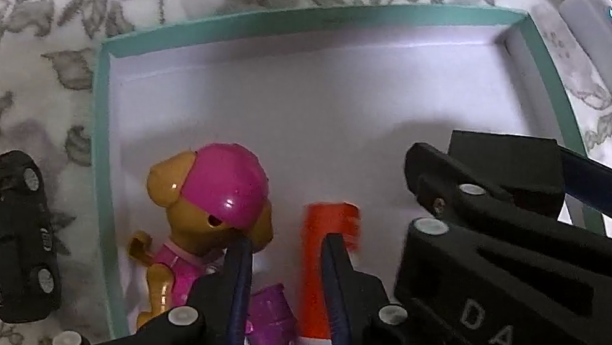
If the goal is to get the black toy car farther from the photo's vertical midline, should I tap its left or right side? Right
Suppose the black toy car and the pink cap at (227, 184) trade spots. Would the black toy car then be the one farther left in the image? No
